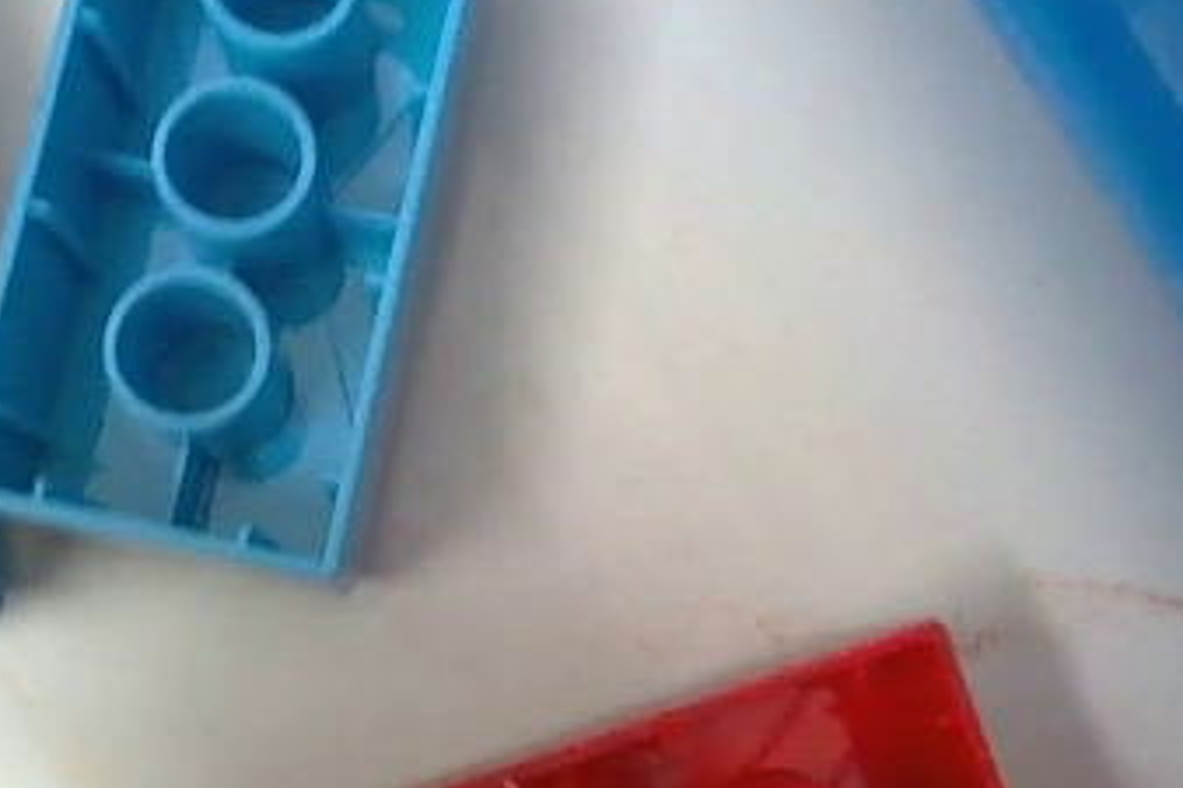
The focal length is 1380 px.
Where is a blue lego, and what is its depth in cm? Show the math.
Location: (194, 330)
Edge pixels: (39, 121), (432, 211)
Span in pixels = sqrt((432 - 39)^2 + (211 - 121)^2) = 403 px
Physical span: about 3.2 cm
Distance from the camera = focal length * physical span / span in pixels = 1380 * 3.2 / 403 = 11.0 cm
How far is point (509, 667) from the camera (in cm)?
12.9
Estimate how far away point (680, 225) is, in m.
0.134
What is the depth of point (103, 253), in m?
0.121
